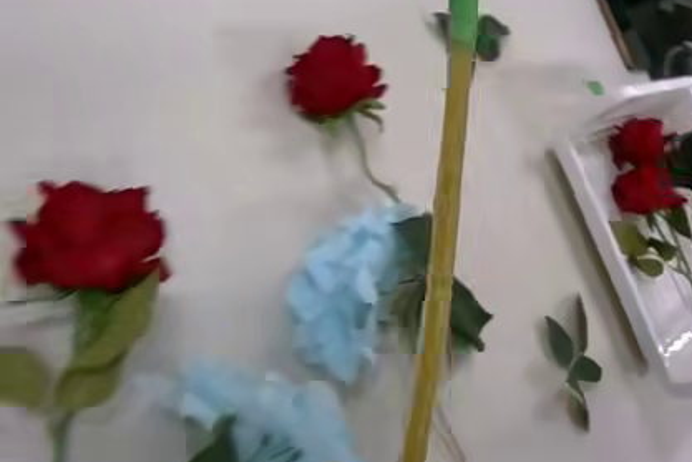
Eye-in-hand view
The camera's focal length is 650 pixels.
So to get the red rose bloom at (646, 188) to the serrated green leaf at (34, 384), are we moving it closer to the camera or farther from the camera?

closer

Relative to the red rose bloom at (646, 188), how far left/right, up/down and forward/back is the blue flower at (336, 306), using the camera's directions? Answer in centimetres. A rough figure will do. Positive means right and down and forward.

[-37, +9, -36]

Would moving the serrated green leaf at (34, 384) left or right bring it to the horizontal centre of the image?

right

